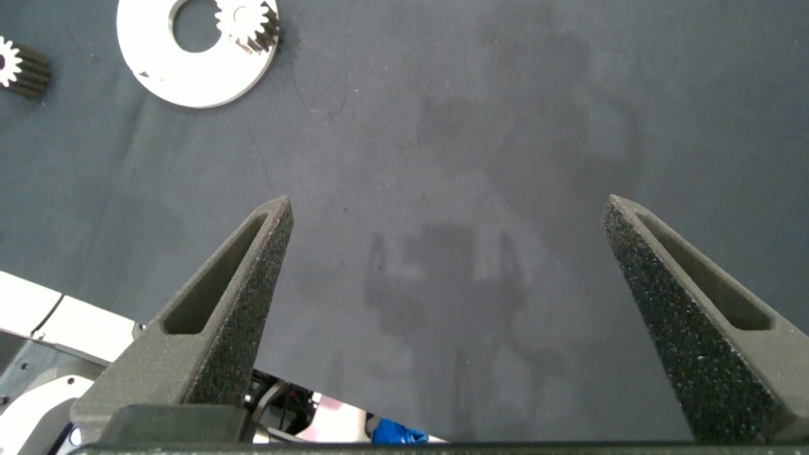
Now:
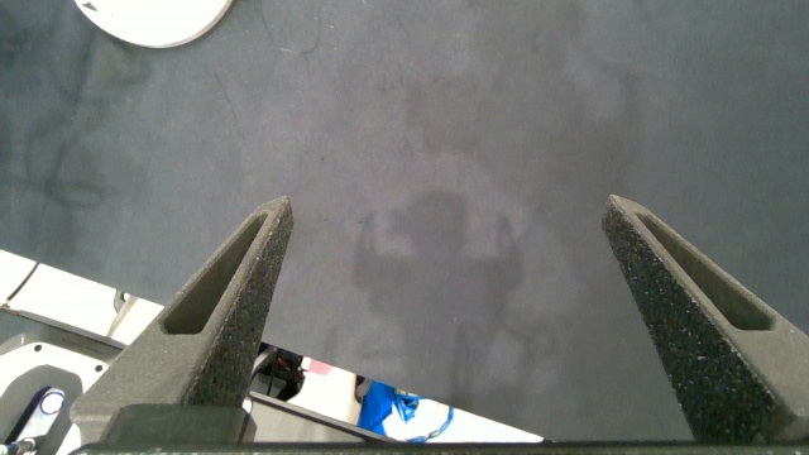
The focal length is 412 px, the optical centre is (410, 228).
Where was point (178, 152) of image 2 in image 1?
[213, 201]
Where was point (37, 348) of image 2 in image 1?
[70, 381]
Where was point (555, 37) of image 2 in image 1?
[560, 101]
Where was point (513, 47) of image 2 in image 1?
[522, 109]
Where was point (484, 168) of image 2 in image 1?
[495, 220]
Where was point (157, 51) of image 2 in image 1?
[199, 111]
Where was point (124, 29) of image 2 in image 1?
[170, 92]
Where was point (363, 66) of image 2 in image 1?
[384, 125]
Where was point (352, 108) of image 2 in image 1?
[373, 163]
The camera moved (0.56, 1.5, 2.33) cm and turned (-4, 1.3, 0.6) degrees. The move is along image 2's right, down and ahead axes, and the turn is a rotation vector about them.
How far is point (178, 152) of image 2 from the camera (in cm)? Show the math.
Same point in image 1: (213, 201)
Lens distortion: small
Corrected for the turn = (213, 201) rotated by (4, -1.3, -0.6) degrees = (200, 174)
Disparity in x = 200 − 178 = 22 px
Pixels from centre = 200 − 410 = -210 px
Depth = (focal length × move right − pixels from centre × move ahead) ÷ disparity = (412 × 0.56 − (-210) × 2.33) ÷ 22 = (230.72 − (-489.3)) ÷ 22 = 720.02 ÷ 22 = 32.7 cm
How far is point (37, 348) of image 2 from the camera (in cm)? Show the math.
Same point in image 1: (70, 381)
Lens distortion: small
Corrected for the turn = (70, 381) rotated by (4, -1.3, -0.6) degrees = (64, 355)
Disparity in x = 64 − 37 = 27 px
Pixels from centre = 64 − 410 = -346 px
Depth = (focal length × move right − pixels from centre × move ahead) ÷ disparity = (412 × 0.56 − (-346) × 2.33) ÷ 27 = (230.72 − (-806.18)) ÷ 27 = 1036.9 ÷ 27 = 38.4 cm
